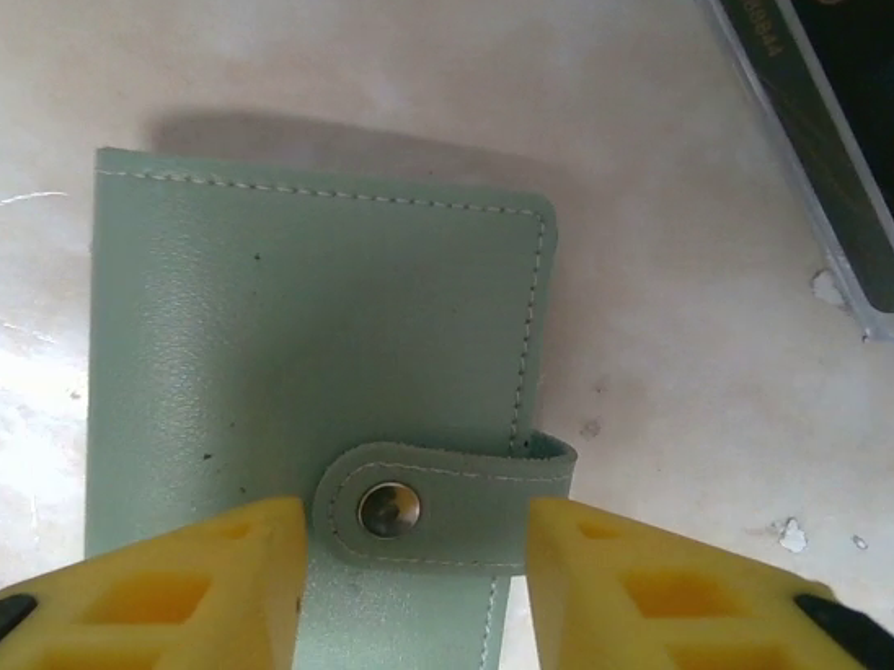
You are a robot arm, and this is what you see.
If I add a logo on one half, which half keeps it off the part of the card holder at (300, 330), right or left?
Options: right | left
right

Where should a text box go to avoid covering the card holder at (300, 330), right or left?
Options: left | right
right

